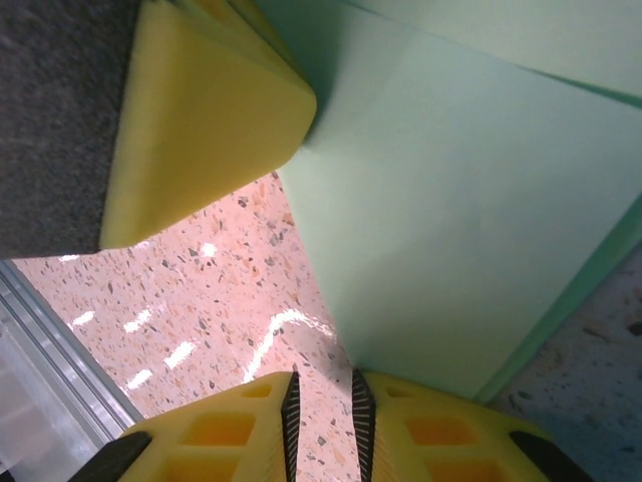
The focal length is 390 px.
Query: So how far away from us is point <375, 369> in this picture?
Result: I'd say 9.0 centimeters.
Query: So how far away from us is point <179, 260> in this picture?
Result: I'd say 12.3 centimeters.
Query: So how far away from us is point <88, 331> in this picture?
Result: I'd say 19.2 centimeters.
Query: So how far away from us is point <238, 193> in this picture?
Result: I'd say 9.7 centimeters.
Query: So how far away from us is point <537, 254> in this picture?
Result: I'd say 6.2 centimeters.
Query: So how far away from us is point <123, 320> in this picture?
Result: I'd say 16.3 centimeters.
